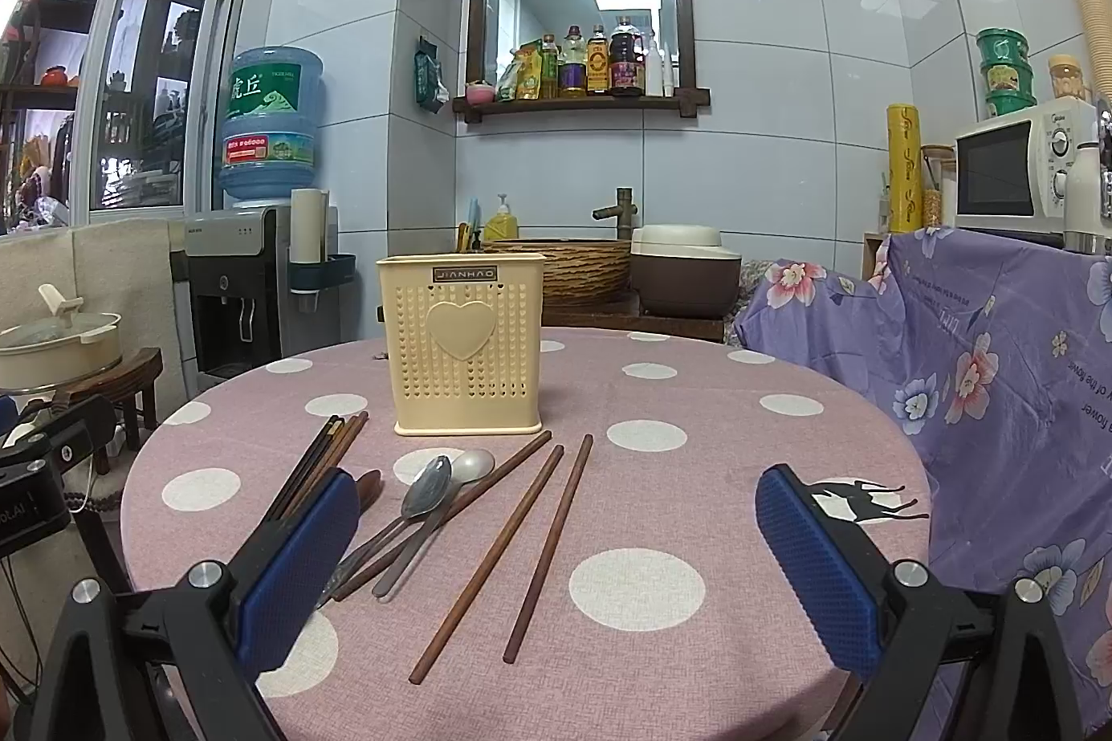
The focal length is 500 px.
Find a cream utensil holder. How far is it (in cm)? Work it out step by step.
Location: (467, 344)
Opposite edges: (387, 345), (540, 343)
Span in the image = sqrt((540 - 387)^2 + (345 - 343)^2) = 153 px
Actual span: about 13.1 cm
Depth = focal length * actual span / span in the image = 500 * 13.1 / 153 = 42.8 cm
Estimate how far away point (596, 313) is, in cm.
103.7
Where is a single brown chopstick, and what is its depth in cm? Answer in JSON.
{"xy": [467, 500], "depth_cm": 31.4}
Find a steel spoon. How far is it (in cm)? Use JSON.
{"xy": [426, 489], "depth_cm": 30.3}
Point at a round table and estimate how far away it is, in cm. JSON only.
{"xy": [715, 494], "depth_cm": 32.4}
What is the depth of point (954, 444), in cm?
62.3
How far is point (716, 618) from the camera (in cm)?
20.2
